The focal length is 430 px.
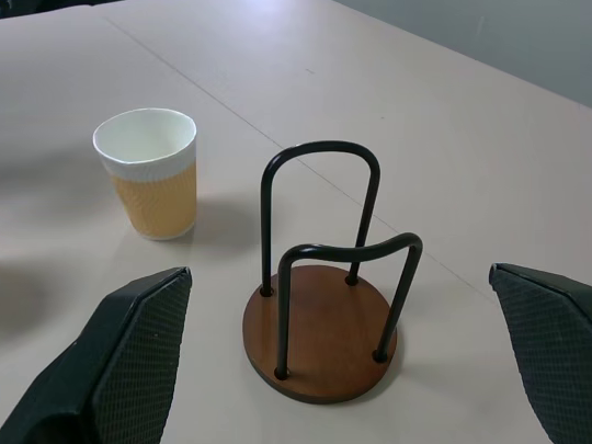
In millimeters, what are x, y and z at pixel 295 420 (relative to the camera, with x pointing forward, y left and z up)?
(255, 0, -118)

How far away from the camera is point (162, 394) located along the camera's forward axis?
8.1 cm

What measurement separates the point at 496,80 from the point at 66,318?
65.0cm

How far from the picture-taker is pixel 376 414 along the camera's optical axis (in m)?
0.260

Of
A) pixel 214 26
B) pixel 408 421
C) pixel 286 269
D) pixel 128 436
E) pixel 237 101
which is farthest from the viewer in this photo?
pixel 214 26

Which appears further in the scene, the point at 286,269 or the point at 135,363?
the point at 286,269

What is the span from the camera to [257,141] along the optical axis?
1.522 feet

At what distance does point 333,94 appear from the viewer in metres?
0.560

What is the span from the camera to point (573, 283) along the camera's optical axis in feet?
0.270

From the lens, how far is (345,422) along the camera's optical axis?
0.256 meters

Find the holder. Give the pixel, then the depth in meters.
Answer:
[321,314], 0.301 meters

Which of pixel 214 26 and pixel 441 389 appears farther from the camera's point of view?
pixel 214 26

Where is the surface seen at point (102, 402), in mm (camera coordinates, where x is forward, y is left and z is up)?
(59, 27, -25)

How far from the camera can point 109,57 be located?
602mm

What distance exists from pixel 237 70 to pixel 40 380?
22.85 inches

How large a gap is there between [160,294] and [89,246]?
28.9 cm

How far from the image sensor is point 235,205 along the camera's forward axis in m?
0.386

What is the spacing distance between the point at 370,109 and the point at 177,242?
31.0 cm
